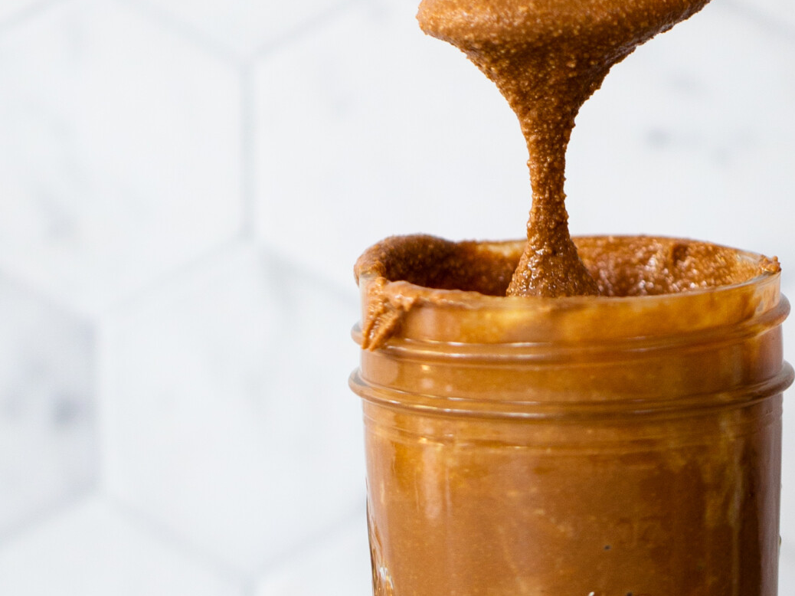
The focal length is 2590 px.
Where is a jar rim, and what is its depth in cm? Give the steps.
Location: (554, 316)
Opposite edges: (364, 299), (780, 296)
Size in pixels = √((780 - 364)² + (299 - 296)²) = 416 px
Actual size ≈ 7.1 cm
Depth = focal length · actual size / size in pixels = 2590 · 7.1 / 416 = 44.2 cm
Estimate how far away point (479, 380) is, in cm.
44.0
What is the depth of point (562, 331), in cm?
43.4
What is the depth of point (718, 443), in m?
0.448
